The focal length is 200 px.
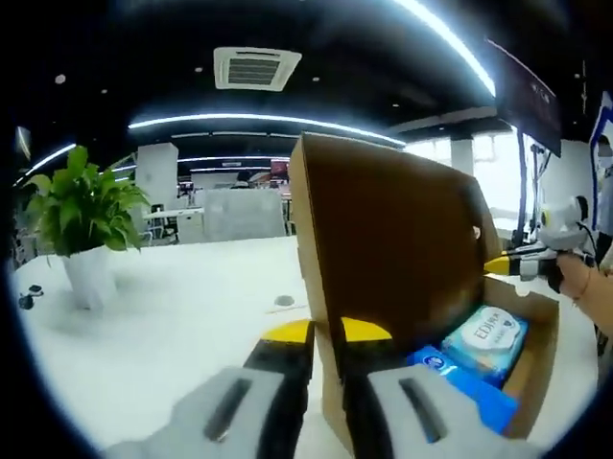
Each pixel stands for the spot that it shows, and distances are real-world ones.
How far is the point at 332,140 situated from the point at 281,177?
3.254 m

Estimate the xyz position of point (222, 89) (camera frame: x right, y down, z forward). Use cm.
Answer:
(-124.9, -199.2, 217.6)

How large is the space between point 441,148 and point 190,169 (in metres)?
6.224

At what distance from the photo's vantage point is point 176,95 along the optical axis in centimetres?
196.7

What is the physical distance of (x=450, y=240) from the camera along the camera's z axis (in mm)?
196

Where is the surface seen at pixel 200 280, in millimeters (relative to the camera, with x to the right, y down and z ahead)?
(-265, 125, 441)

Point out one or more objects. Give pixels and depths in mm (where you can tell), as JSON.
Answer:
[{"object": "shoe box", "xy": [543, 353]}, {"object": "potted plant", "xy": [82, 205]}, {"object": "raised lid", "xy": [384, 239], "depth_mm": 159}, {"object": "white table", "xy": [192, 316], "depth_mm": 289}, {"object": "blue pack", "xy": [461, 382]}, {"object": "pale wipes pack", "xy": [487, 340]}]

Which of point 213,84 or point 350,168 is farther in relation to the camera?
point 213,84

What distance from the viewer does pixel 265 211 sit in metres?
1.114

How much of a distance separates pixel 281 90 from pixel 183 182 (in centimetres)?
367.7

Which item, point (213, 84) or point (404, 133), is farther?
point (404, 133)

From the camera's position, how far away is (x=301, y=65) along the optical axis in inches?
74.03

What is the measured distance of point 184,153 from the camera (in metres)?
4.298

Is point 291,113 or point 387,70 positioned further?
point 291,113

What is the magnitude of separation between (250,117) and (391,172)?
384.3 cm

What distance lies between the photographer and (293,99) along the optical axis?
274.5 cm

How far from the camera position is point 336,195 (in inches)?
5.86

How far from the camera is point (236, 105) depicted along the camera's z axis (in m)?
2.726
